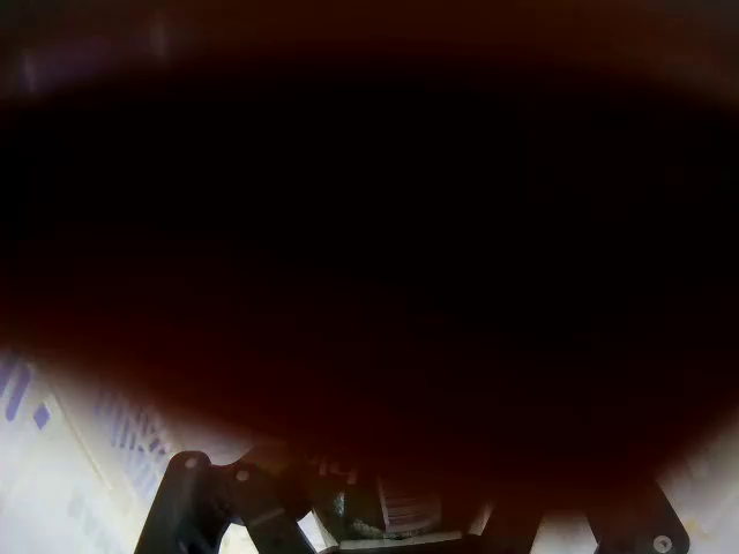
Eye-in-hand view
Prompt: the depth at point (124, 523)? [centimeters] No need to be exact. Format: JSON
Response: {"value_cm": 18}

